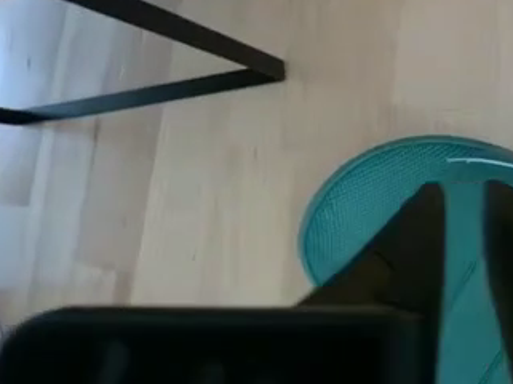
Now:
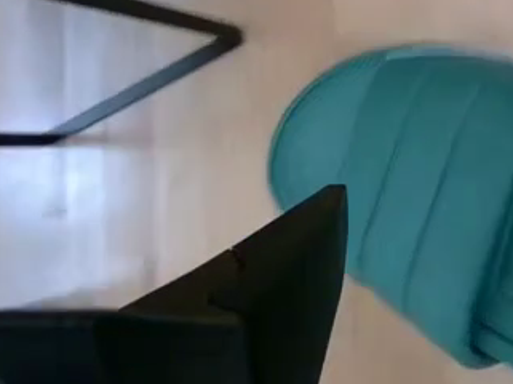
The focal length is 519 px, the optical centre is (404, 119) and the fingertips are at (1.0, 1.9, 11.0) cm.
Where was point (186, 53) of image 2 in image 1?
[208, 74]
